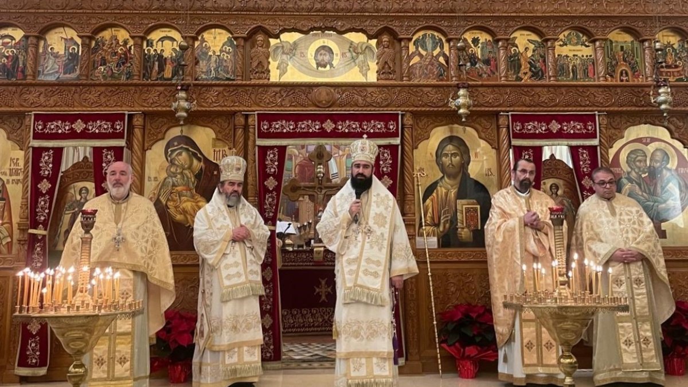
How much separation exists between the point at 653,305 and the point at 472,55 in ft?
12.7

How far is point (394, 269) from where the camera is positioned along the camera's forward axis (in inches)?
213

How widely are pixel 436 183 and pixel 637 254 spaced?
251 cm

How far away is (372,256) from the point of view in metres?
5.43

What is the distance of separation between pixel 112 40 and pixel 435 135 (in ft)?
14.7

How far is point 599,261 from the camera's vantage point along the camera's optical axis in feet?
20.2

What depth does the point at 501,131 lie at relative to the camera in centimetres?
753

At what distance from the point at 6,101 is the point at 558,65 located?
24.0 feet

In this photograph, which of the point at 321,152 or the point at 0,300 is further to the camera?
the point at 321,152

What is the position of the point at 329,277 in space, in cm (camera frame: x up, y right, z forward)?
(-143, -25, 973)

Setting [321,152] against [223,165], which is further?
[321,152]

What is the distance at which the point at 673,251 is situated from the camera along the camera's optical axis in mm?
7430

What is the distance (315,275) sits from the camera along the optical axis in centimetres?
971

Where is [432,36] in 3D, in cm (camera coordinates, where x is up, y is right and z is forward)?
(216, 121, 787)

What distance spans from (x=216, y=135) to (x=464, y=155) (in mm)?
3275

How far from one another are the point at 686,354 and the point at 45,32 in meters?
8.99

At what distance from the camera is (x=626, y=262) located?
6176 mm

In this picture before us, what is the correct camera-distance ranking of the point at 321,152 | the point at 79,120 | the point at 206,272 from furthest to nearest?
the point at 321,152, the point at 79,120, the point at 206,272

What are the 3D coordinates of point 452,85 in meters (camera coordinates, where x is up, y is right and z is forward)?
(1.43, 1.43, 7.52)

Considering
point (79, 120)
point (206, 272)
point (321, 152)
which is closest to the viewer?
point (206, 272)

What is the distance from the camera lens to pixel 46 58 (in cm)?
753

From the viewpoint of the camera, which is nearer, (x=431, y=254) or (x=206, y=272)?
(x=206, y=272)

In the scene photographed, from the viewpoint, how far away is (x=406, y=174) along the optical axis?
738cm
